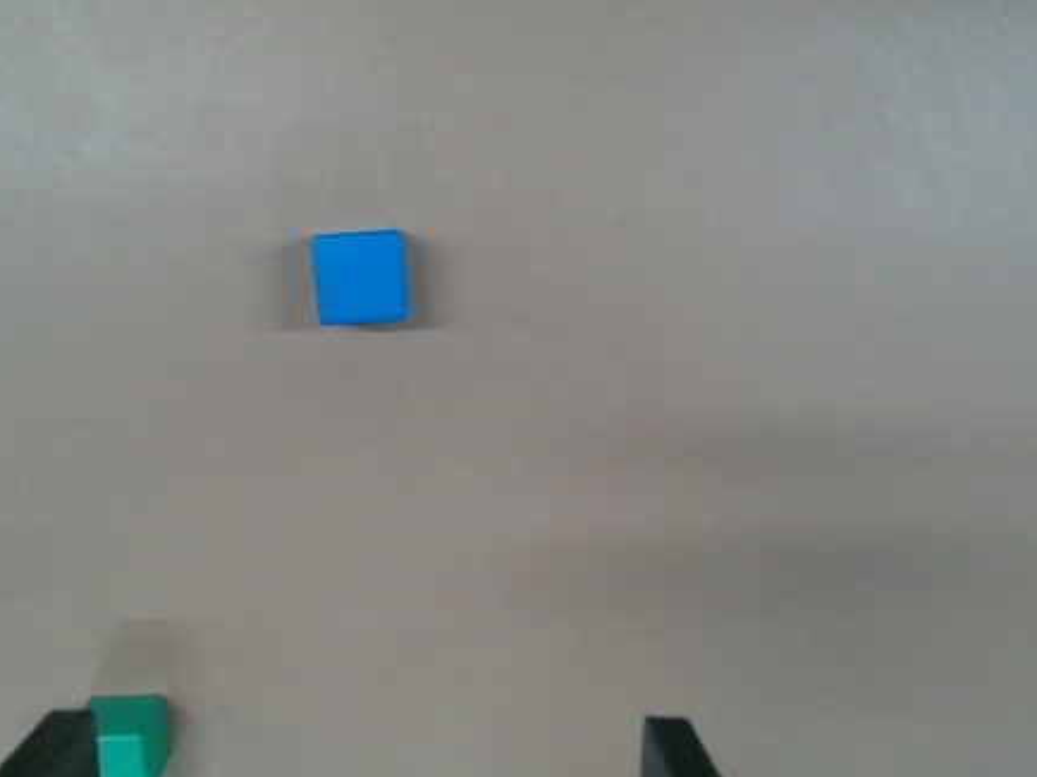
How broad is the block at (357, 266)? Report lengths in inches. ~2 in.
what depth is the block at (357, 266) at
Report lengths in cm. ~51 cm.
